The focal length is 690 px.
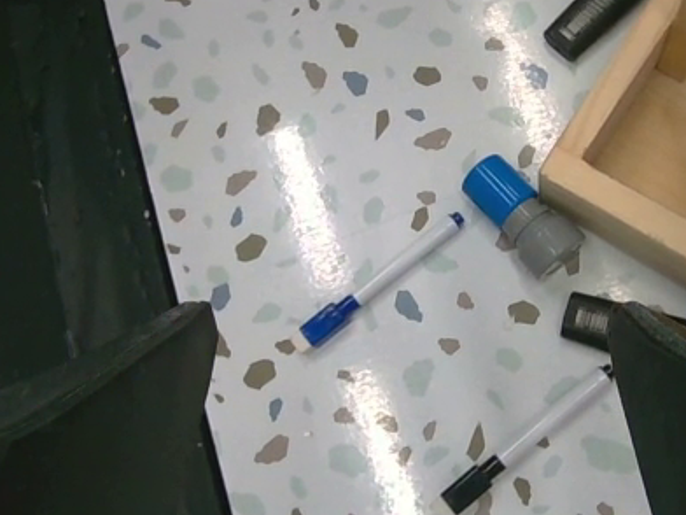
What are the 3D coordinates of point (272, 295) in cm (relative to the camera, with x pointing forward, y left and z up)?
(38.9, 3.8, -2.1)

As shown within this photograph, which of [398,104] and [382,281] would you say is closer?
[382,281]

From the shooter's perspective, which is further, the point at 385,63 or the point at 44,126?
the point at 44,126

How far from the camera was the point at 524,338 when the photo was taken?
0.347 m

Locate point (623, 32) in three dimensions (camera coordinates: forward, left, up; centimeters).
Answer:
(36.3, -15.6, 12.5)

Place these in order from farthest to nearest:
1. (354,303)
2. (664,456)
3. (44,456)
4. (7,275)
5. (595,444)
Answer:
(7,275), (354,303), (595,444), (664,456), (44,456)

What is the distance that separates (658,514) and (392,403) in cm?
24.6

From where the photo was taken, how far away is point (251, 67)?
16.62 inches

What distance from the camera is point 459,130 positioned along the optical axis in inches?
14.91

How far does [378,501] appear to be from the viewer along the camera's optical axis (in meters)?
0.351

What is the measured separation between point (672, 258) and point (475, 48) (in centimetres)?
16.6

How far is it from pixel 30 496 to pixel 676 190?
33.0 centimetres

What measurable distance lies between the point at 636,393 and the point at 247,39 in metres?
0.358

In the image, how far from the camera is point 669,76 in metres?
0.346

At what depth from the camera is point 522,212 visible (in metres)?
0.333

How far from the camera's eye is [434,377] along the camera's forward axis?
356 millimetres

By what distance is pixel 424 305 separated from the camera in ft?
1.197

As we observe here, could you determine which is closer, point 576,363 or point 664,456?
point 664,456

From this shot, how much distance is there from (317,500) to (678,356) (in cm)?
28.4

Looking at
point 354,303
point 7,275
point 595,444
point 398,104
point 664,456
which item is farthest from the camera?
point 7,275

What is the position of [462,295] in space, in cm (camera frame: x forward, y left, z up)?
(36.0, -6.4, -2.0)

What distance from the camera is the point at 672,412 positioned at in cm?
10.8

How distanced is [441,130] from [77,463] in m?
0.315
